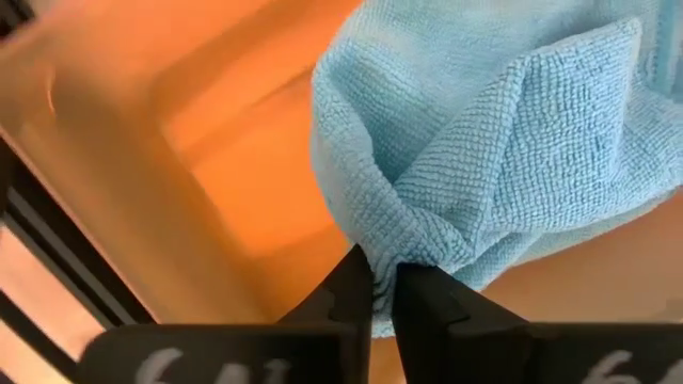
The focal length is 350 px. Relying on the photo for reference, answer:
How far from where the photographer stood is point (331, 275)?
79 millimetres

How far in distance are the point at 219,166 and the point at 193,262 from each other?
0.053m

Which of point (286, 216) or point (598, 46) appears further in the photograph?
point (286, 216)

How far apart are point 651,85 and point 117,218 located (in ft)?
0.720

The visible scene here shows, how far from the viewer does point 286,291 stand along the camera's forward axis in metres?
0.204

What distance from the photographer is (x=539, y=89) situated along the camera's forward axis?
0.318 ft

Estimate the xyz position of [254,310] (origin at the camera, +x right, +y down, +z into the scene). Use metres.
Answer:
(-0.053, 0.068, 0.204)

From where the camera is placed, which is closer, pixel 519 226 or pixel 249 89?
pixel 519 226

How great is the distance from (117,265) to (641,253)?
22.4 cm

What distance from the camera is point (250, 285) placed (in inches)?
7.94

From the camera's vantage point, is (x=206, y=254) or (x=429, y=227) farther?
(x=206, y=254)

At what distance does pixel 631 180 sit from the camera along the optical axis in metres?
0.114

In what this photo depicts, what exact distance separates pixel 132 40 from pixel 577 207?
0.650 ft

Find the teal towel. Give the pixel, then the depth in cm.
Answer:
(390, 251), 8.6 cm

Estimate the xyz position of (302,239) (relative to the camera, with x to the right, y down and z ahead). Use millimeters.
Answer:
(-24, 24, 193)

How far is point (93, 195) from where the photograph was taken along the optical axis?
0.460ft

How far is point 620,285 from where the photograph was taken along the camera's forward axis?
0.143m

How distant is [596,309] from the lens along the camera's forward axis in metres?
0.140
